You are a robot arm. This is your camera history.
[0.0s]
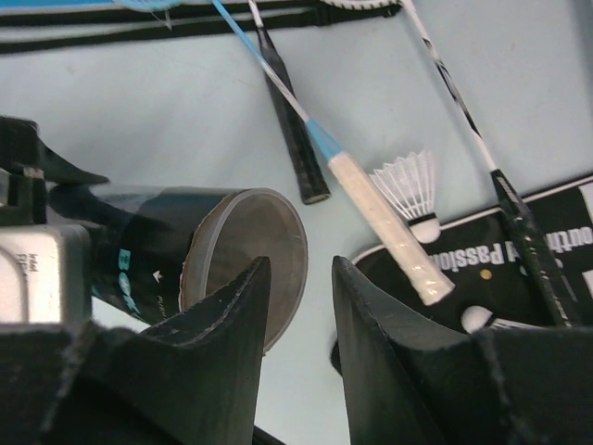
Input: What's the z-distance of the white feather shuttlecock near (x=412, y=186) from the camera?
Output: About 32.1 cm
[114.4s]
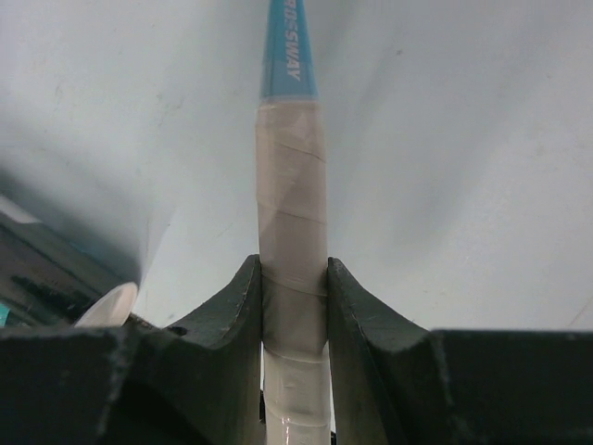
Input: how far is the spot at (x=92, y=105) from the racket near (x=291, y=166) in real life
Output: About 19.1 cm
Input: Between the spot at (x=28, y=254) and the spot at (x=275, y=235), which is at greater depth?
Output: The spot at (x=28, y=254)
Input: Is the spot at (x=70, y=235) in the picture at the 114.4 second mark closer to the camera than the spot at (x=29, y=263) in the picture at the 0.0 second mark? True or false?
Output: False
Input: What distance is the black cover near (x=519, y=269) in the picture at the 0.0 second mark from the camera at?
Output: About 33.1 cm
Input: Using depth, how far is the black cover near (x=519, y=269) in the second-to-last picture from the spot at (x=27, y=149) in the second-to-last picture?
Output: About 37.3 cm
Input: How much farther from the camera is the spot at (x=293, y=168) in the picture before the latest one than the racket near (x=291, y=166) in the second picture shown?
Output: 25.9 cm
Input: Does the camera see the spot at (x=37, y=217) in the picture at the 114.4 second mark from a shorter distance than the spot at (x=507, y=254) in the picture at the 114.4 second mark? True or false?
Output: False
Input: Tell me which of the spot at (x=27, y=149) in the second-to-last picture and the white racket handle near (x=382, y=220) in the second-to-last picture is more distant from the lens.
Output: The white racket handle near (x=382, y=220) in the second-to-last picture
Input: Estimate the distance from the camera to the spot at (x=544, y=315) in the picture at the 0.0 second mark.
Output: About 31.5 cm
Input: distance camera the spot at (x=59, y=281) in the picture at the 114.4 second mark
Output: About 21.9 cm
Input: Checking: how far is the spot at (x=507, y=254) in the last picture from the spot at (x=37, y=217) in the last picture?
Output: About 32.4 cm
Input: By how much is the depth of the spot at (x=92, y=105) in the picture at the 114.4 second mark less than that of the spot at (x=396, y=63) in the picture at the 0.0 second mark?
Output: 14.8 cm
